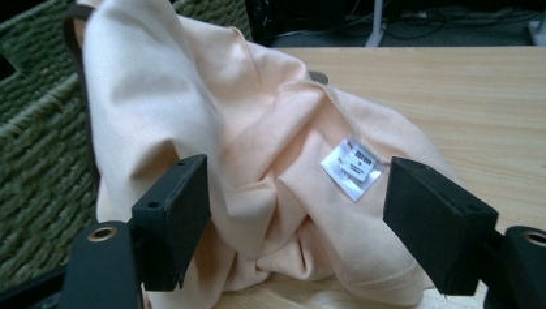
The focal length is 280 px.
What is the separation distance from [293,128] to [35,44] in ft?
1.253

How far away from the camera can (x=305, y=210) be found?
167mm

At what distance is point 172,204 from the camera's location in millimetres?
68

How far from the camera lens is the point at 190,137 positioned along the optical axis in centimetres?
9.6

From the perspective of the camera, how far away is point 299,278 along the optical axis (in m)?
0.175

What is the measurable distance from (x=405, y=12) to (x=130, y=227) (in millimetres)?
2081

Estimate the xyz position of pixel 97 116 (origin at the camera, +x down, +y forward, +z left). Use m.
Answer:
(-0.015, 0.112, 0.070)

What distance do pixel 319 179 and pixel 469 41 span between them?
5.547ft

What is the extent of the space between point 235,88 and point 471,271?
0.201 metres

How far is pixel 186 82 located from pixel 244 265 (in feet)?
0.376

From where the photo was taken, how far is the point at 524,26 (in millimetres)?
1420

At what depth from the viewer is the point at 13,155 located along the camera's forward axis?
0.146 m

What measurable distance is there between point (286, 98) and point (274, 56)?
0.065 metres

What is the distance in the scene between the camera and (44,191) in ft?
0.533

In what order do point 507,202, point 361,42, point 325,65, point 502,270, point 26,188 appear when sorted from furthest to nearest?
point 361,42
point 325,65
point 507,202
point 26,188
point 502,270

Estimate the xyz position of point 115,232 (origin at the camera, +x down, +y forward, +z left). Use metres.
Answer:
(0.017, 0.063, 0.035)

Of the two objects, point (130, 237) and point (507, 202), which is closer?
point (130, 237)

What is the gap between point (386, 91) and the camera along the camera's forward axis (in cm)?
29.5

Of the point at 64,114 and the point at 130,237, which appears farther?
the point at 64,114

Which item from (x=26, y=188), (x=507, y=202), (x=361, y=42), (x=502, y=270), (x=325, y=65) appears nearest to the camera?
(x=502, y=270)

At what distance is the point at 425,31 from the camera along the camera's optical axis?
156.0 cm

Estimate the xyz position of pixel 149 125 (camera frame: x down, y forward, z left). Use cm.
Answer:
(-1.1, 10.8, 4.7)
